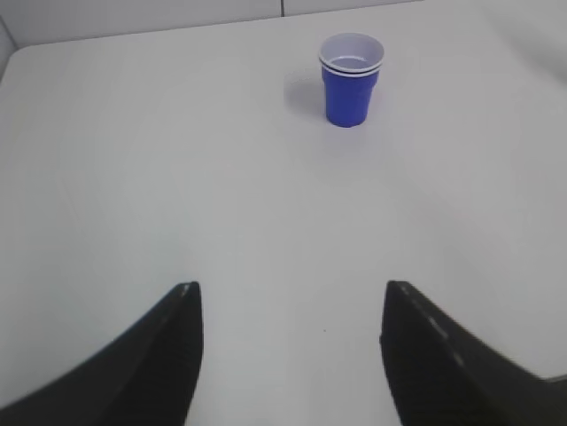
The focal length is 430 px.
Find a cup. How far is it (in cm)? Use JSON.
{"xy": [351, 57], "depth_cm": 51.2}
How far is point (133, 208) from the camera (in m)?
0.453
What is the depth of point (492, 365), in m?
0.077
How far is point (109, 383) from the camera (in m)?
0.072
